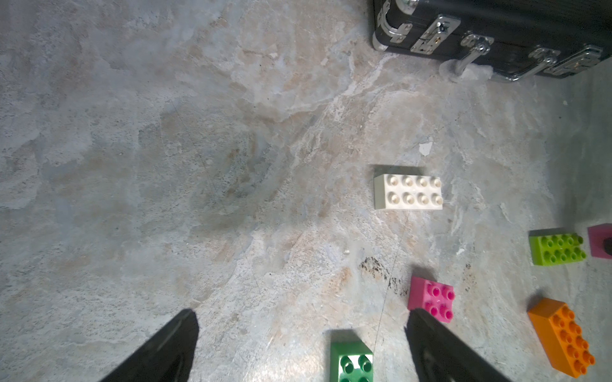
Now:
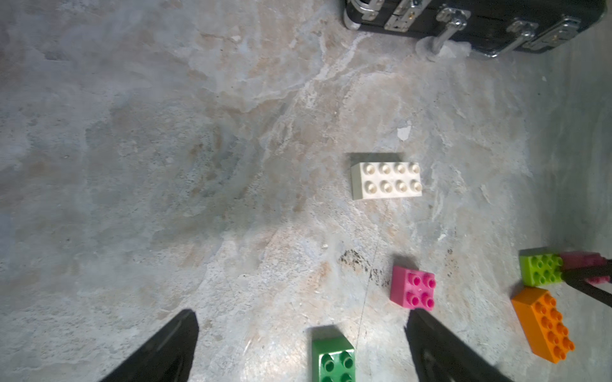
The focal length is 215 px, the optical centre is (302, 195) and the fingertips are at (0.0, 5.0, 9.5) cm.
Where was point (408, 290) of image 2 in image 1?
[427, 300]
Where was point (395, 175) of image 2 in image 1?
[417, 188]
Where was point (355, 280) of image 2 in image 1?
[375, 287]
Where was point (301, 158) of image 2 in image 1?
[328, 167]
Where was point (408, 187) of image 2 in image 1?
[430, 200]
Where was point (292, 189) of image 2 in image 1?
[318, 195]
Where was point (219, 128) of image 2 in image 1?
[254, 135]
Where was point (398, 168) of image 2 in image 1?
[421, 182]
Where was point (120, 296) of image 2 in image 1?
[158, 283]
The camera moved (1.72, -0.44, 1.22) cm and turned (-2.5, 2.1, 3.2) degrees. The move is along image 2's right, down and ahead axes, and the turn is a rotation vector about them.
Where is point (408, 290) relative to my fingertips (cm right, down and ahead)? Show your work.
In image 1: (427, 300)
Lens distortion: small
With the camera's turn undone = (427, 300) rotated by (2.5, -2.1, -3.2) degrees = (420, 280)
Shift in x = 420 − 408 = 12 px
Pixels from centre = 420 − 302 = 118 px
Depth = (focal length × move right − pixels from centre × move ahead) / shift = (215 × 1.72 − 118 × 1.22) / 12 = (369.8 − 143.96) / 12 = 225.84 / 12 = 18.8 cm
Right of the camera ≈ 9.3 cm
Down from the camera ≈ 7.8 cm
Offset = (right, down, depth) − fingertips = (9.3, 7.8, 18.8) − (0.0, 5.0, 9.5) = (9.3, 2.8, 9.3) cm
Would closing now pinch that exact spot? no
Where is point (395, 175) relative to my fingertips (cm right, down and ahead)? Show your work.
In image 1: (417, 188)
Lens distortion: small
With the camera's turn undone = (417, 188) rotated by (2.5, -2.1, -3.2) degrees = (407, 173)
Shift in x = 407 − 395 = 12 px
Pixels from centre = 407 − 302 = 105 px
Depth = (focal length × move right − pixels from centre × move ahead) / shift = (215 × 1.72 − 105 × 1.22) / 12 = (369.8 − 128.1) / 12 = 241.7 / 12 = 20.1 cm
Right of the camera ≈ 8.8 cm
Down from the camera ≈ -1.7 cm
Offset = (right, down, depth) − fingertips = (8.8, -1.7, 20.1) − (0.0, 5.0, 9.5) = (8.8, -6.7, 10.6) cm
Would closing now pinch that exact spot? no
